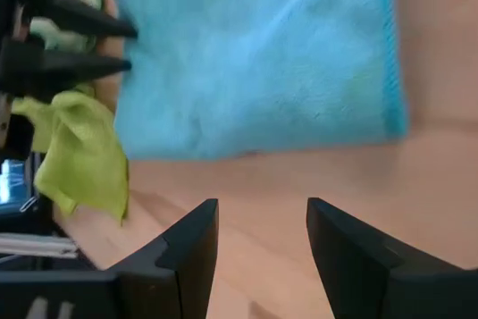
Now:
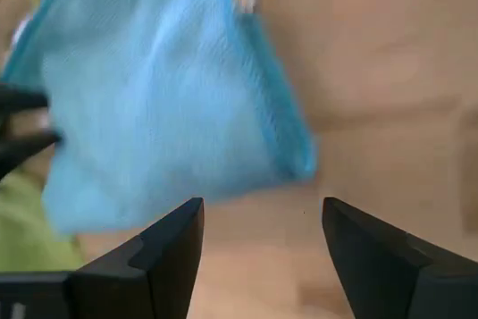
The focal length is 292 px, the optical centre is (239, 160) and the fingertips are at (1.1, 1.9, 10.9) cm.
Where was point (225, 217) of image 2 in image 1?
[301, 162]
